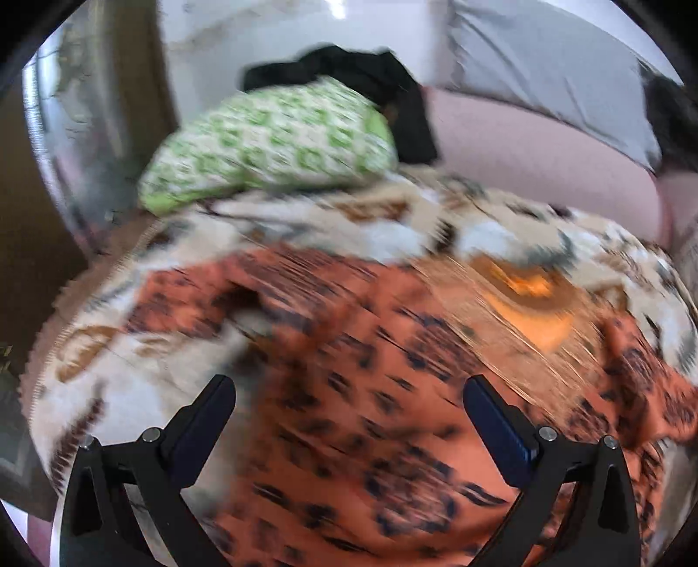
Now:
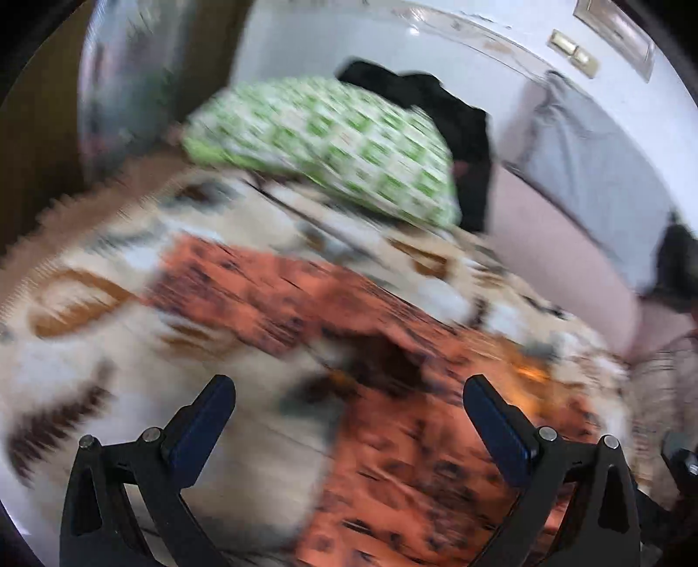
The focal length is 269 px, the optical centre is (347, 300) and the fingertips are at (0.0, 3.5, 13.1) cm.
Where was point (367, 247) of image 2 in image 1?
[302, 220]
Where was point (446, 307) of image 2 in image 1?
[396, 244]
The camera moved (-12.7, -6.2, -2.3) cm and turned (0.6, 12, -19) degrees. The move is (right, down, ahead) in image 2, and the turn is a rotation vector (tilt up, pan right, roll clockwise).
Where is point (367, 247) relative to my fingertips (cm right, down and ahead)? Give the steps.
In image 1: (302, 220)
Lens distortion: small
Without the rotation = (302, 220) rotated by (-0.6, -12, 19) degrees = (273, 199)
Shift in x = 273 − 367 = -94 px
Pixels from centre = 273 − 347 = -74 px
Depth = (focal length × move right − pixels from centre × move ahead) / shift = (269 × (-12.7) − (-74) × (-2.3)) / (-94) = (-3416.3 − 170.2) / (-94) = -3586.5 / (-94) = 38.2 cm
Right of the camera = (x − centre x) × depth / focal length = (367 − 347) × 38.2 / 269 = 2.8 cm
Down from the camera = (y − centre y) × depth / focal length = (247 − 300) × 38.2 / 269 = -7.5 cm
Offset = (right, down, depth) − fingertips = (2.8, -7.5, 38.2) − (0.0, 3.5, 13.1) = (2.8, -11.0, 25.1) cm
If I closed now, would that point be between the fingertips? no
